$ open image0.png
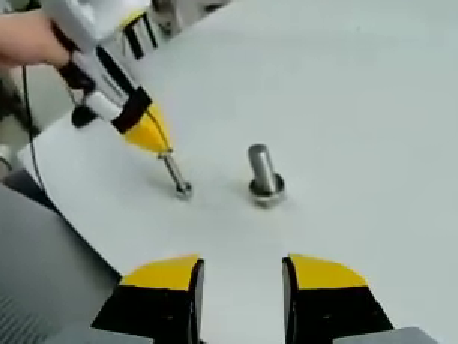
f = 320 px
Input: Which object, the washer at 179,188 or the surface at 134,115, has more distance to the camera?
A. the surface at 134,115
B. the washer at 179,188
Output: B.
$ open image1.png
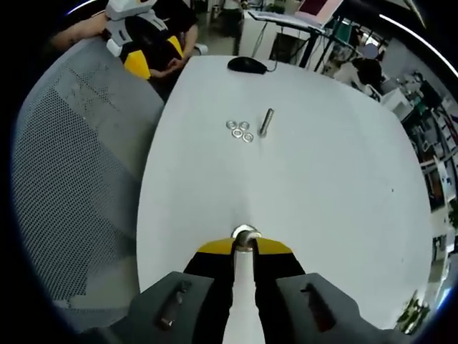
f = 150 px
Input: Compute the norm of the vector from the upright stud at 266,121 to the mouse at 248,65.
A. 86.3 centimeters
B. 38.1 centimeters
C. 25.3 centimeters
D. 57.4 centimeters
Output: C.
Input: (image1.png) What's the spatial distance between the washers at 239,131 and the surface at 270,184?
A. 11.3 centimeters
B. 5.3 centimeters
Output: A.
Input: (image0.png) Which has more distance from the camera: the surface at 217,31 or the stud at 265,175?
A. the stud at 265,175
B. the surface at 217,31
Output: B.
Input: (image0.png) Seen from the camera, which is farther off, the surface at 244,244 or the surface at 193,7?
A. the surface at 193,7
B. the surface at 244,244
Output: A.
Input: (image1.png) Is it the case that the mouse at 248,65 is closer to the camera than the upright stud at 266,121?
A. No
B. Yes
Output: A.
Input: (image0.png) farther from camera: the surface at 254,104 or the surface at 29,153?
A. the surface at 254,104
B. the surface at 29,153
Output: B.
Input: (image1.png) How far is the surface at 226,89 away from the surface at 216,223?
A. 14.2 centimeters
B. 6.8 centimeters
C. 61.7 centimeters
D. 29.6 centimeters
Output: D.
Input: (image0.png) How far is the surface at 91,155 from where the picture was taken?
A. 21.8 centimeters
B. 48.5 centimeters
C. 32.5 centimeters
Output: B.
